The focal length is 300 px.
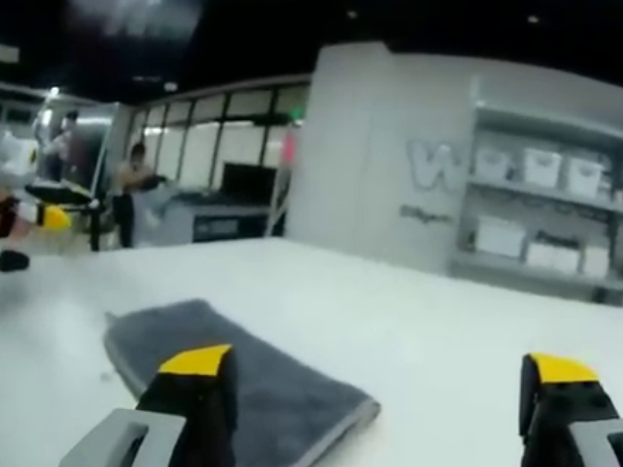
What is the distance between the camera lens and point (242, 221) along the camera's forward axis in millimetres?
2815

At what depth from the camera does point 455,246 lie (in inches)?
76.45

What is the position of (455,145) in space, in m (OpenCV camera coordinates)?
(1.292, -0.815, 2.431)

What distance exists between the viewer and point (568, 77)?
1.773 metres

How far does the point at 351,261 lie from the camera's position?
1.076m

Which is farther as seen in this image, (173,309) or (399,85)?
(399,85)

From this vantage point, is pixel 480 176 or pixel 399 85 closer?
pixel 480 176

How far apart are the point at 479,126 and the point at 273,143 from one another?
8.779 ft

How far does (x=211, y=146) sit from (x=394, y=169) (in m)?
3.200

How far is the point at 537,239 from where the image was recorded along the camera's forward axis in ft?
6.846

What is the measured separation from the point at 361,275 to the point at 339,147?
2.217 m

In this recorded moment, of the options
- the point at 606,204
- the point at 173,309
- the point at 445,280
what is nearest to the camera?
the point at 173,309

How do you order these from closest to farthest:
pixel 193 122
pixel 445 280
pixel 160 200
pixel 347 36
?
pixel 445 280
pixel 160 200
pixel 347 36
pixel 193 122

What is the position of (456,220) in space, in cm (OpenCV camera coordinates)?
(100.3, -8.9, 191.2)

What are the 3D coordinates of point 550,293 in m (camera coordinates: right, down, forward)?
(2.057, 0.576, 1.994)

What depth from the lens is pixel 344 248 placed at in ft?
9.631

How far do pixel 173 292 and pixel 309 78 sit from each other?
371.6 cm

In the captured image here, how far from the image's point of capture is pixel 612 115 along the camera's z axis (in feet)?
5.105

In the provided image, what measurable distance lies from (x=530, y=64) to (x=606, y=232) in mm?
1800

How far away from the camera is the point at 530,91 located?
2.009 m

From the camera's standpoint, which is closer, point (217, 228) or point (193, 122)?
point (217, 228)

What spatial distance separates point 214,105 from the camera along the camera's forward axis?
460.9 cm

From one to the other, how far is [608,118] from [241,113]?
4745mm
